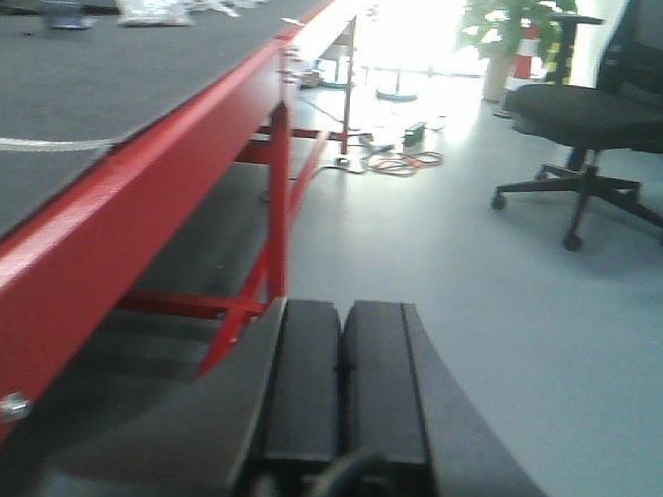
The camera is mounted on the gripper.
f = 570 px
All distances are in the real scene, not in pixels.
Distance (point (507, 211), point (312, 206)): 75.9 centimeters.
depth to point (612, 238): 205.9 centimeters.
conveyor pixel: (114, 93)
